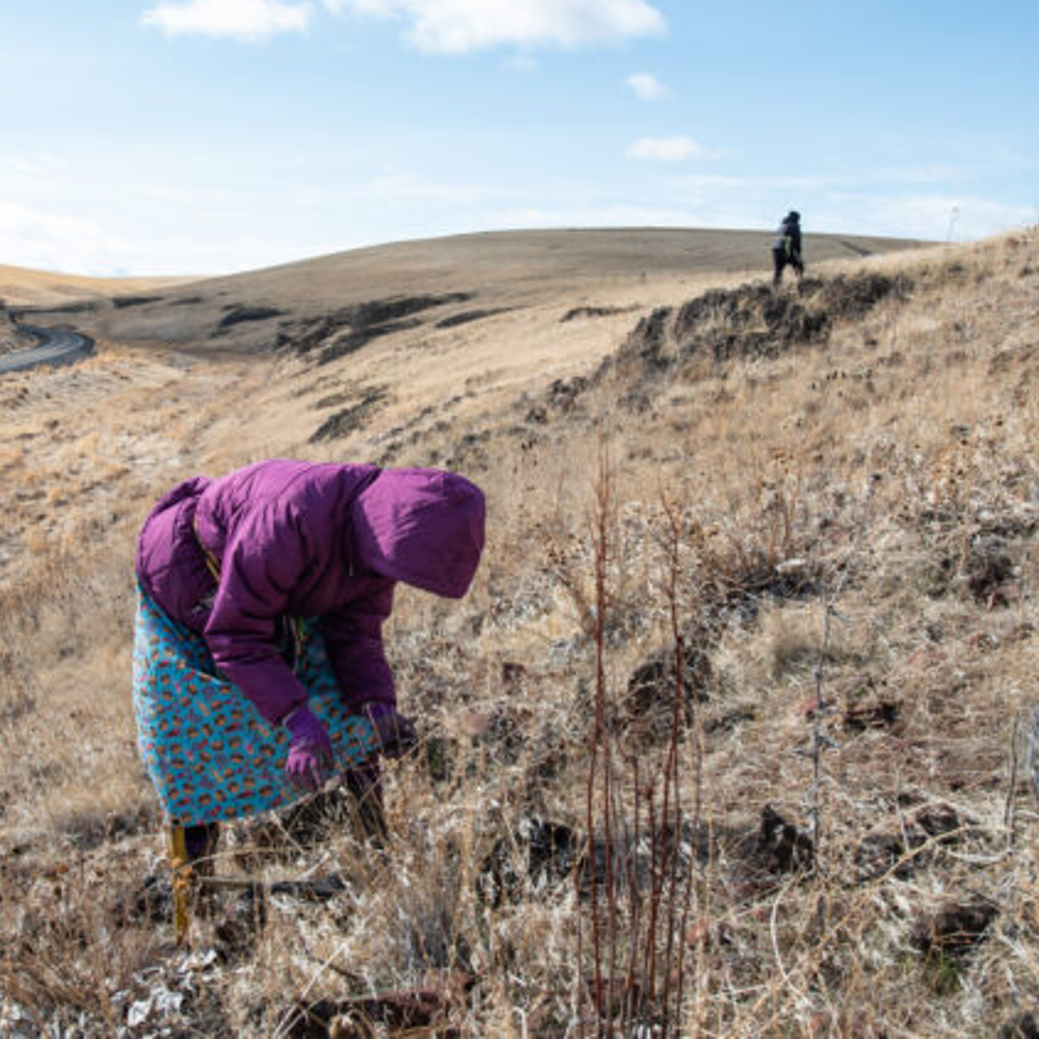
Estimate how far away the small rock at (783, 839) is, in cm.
217.6
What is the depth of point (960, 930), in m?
1.865
